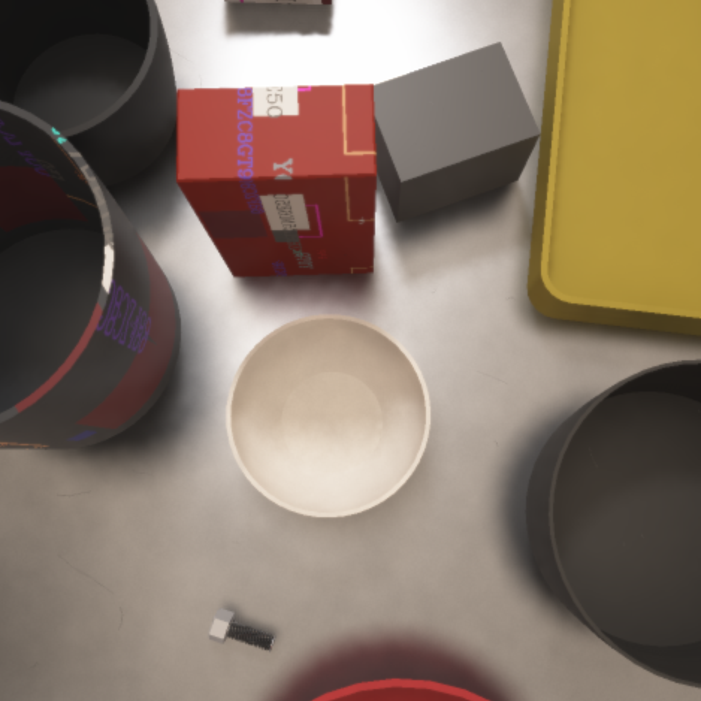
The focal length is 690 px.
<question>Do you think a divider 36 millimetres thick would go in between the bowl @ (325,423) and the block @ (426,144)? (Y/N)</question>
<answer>Y</answer>
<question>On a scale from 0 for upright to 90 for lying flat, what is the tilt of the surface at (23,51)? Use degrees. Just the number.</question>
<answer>11</answer>
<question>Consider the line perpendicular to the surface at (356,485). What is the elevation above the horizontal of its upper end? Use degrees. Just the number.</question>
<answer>41</answer>
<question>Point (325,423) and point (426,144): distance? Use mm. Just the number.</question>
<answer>134</answer>
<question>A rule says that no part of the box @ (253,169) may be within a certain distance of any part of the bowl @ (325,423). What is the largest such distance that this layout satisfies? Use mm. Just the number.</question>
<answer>30</answer>
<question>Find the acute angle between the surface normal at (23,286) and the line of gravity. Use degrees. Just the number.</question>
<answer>0</answer>
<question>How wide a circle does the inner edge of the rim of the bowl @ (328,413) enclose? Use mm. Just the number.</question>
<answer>83</answer>
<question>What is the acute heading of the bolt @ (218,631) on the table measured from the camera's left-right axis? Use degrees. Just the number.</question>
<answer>19</answer>
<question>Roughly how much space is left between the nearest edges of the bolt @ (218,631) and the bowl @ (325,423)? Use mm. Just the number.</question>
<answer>59</answer>
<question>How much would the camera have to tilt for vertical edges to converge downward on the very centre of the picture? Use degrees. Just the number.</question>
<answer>12</answer>
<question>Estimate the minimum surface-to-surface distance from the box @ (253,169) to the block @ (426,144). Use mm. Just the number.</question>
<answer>9</answer>
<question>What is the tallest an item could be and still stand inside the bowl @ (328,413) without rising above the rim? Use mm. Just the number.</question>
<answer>32</answer>
